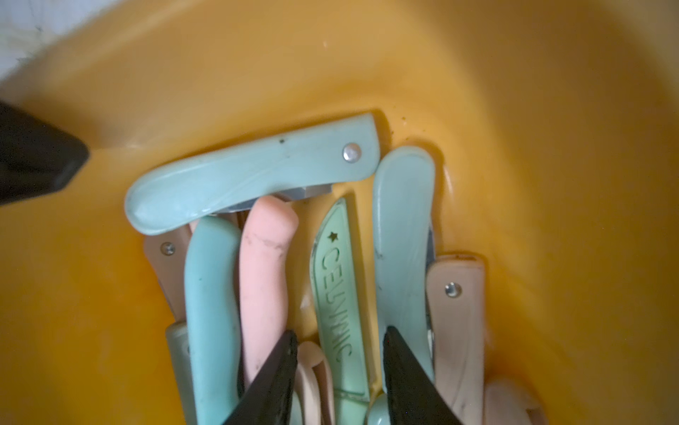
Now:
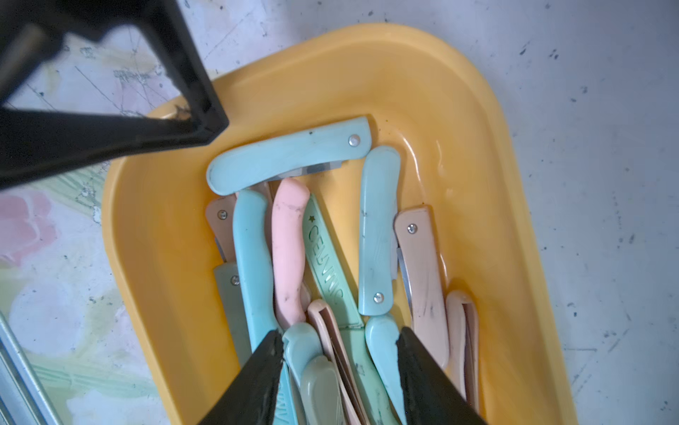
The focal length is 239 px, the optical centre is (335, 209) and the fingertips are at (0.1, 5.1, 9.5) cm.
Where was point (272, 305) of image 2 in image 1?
[237, 379]
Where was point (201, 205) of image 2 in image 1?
[137, 237]
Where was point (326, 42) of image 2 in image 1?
out of view
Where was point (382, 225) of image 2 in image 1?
[408, 273]
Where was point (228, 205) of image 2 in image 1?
[176, 236]
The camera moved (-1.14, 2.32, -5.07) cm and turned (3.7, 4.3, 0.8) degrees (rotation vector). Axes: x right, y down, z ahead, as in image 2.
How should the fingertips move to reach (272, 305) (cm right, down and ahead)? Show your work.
In image 1: (237, 379)
Lens distortion: small
Without the rotation = (237, 379) rotated by (-3.7, -4.3, -0.8) degrees = (212, 412)
Disparity in y = 412 − 305 = 107 px
Pixels from centre = 412 − 209 = 203 px
Depth = (focal length × move down − pixels from centre × move ahead) ÷ disparity = (239 × 2.32 − 203 × (-5.07)) ÷ 107 = (554.48 − (-1029.21)) ÷ 107 = 1583.69 ÷ 107 = 14.8 cm
Right of the camera ≈ -3.9 cm
Down from the camera ≈ 5.6 cm
Offset = (right, down, depth) − fingertips = (-3.9, 5.6, 14.8) − (0.1, 5.1, 9.5) = (-4.0, 0.5, 5.3) cm
Is that point where the fingertips would close? no
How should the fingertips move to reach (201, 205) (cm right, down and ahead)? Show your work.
In image 1: (137, 237)
Lens distortion: small
Without the rotation = (137, 237) rotated by (-3.7, -4.3, -0.8) degrees = (103, 258)
Disparity in x = 103 − 201 = -98 px
Pixels from centre = 103 − 335 = -232 px
Depth = (focal length × move right − pixels from centre × move ahead) ÷ disparity = (239 × (-1.14) − (-232) × (-5.07)) ÷ (-98) = (-272.46 − 1176.24) ÷ (-98) = -1448.7 ÷ (-98) = 14.8 cm
Right of the camera = (x − centre x) × depth ÷ focal length = (201 − 335) × 14.8 ÷ 239 = -8.3 cm
Down from the camera = (y − centre y) × depth ÷ focal length = (205 − 209) × 14.8 ÷ 239 = -0.2 cm
Offset = (right, down, depth) − fingertips = (-8.3, -0.2, 14.8) − (0.1, 5.1, 9.5) = (-8.4, -5.3, 5.3) cm
Is that point where the fingertips would close? no
